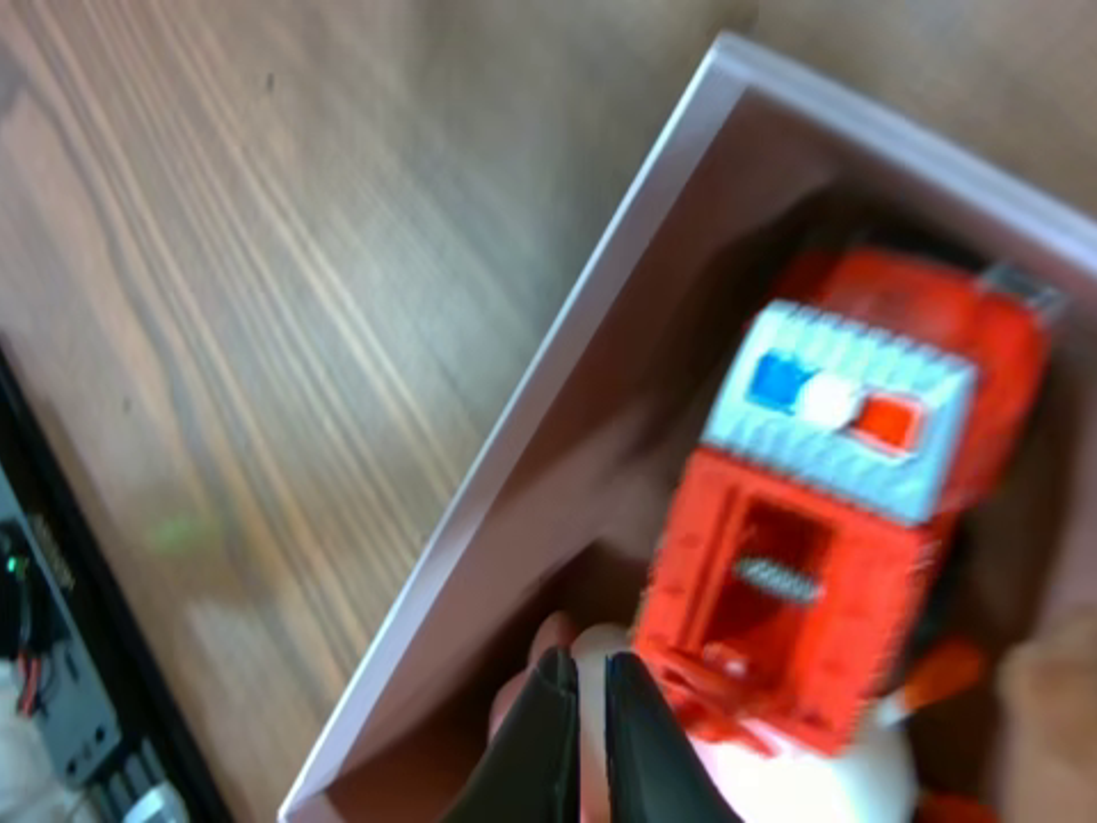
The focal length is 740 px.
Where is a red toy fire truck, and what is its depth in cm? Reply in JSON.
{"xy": [883, 376], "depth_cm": 12.4}
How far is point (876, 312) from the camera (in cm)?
14.3
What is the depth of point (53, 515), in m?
0.370
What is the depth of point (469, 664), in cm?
20.8
